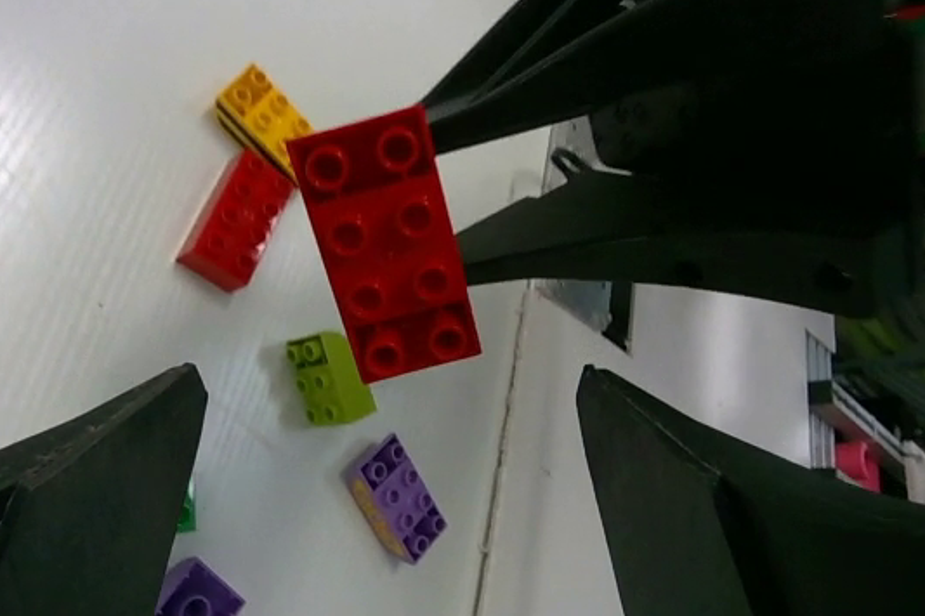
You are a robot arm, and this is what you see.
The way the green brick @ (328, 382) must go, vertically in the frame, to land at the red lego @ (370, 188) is up.
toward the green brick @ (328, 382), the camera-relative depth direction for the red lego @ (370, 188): farther
